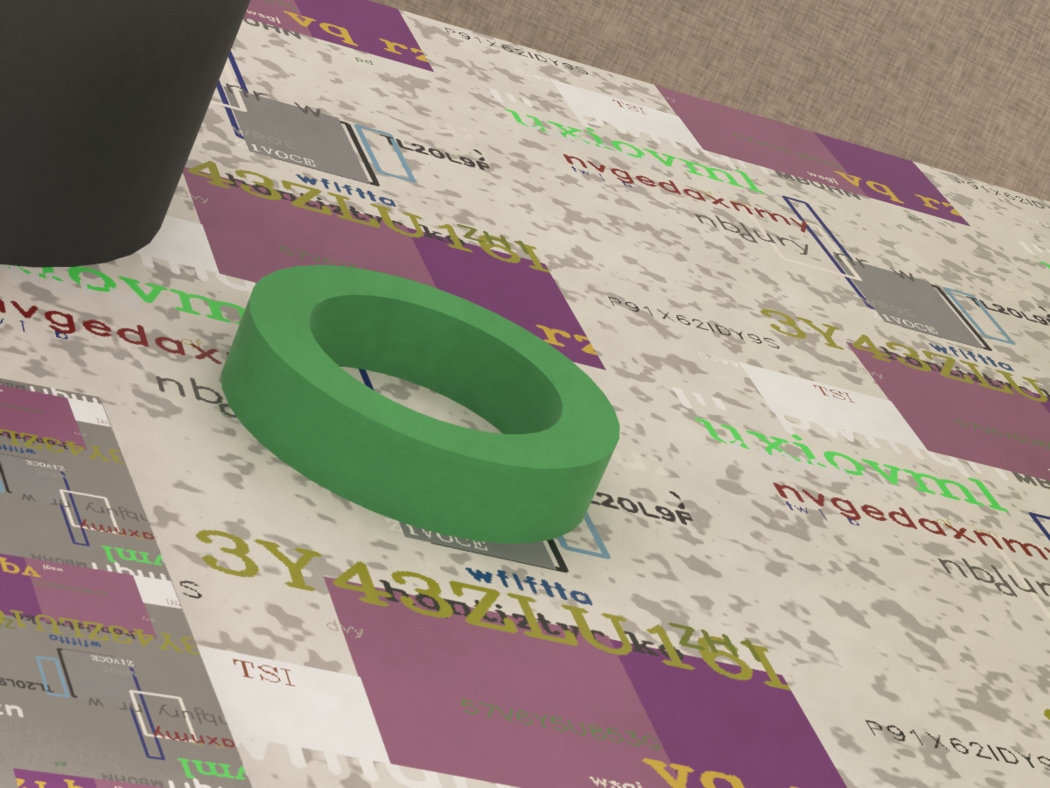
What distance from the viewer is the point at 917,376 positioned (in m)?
1.01

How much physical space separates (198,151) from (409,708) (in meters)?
0.33

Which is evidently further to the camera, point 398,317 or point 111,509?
point 398,317

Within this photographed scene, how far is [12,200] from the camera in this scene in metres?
0.79

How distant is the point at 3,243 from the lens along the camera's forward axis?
79.2 cm

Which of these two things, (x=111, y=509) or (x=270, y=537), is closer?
(x=111, y=509)

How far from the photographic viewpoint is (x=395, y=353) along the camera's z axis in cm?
82.8

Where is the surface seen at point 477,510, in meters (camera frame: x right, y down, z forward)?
(-0.013, 0.031, 0.749)

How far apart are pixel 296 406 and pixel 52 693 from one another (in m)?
0.18

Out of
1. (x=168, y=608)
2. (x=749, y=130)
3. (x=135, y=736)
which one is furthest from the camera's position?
(x=749, y=130)

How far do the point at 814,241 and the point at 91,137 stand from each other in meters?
0.40

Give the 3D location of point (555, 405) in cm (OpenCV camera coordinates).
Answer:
(0.9, 0.3, 80.3)

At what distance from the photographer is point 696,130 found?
3.876 ft

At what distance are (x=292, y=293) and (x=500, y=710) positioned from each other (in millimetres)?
167

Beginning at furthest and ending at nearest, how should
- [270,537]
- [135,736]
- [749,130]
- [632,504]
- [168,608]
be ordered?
[749,130], [632,504], [270,537], [168,608], [135,736]

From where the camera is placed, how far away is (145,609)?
2.071 ft

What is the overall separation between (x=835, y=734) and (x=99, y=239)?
0.26m

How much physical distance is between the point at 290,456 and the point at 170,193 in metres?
0.13

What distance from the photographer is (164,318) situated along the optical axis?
0.81m

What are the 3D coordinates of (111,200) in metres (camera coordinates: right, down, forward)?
(-0.119, -0.056, 0.810)

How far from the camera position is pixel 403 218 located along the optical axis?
954mm

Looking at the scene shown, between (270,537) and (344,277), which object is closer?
(270,537)

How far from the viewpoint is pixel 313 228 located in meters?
0.91
